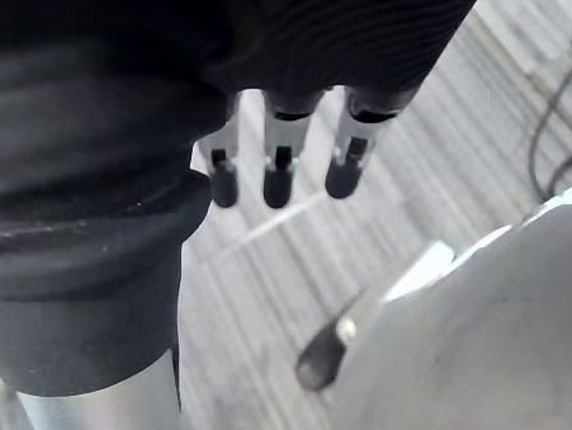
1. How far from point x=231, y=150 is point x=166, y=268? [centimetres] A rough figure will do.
Roughly 9 centimetres.
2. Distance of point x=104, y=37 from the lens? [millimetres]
Roughly 45 millimetres.
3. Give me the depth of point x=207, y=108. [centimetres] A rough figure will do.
About 6 centimetres from the camera.
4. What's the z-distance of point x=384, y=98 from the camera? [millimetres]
Maybe 114 millimetres.
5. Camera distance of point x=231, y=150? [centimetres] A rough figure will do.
15 centimetres.
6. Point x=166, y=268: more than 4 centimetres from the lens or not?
Yes
